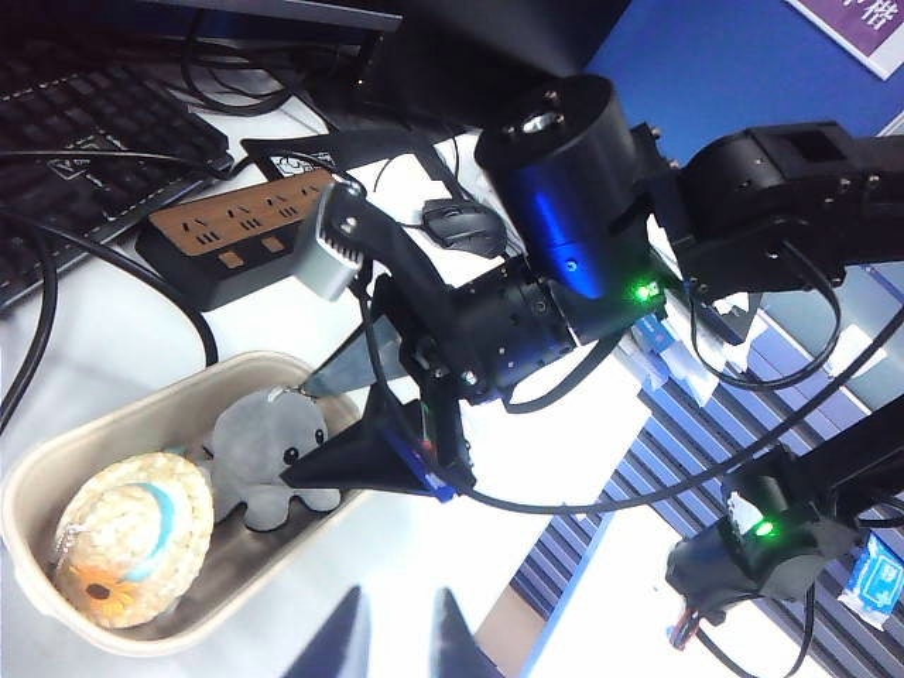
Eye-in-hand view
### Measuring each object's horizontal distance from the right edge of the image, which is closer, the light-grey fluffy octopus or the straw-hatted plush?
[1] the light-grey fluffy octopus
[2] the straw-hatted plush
1

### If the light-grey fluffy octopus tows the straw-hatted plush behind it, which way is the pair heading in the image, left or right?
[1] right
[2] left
1

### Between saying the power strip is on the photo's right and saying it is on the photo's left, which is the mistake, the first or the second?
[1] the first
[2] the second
1

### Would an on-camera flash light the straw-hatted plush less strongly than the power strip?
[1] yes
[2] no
2

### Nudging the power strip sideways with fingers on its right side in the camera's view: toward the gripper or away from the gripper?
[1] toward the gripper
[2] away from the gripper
2

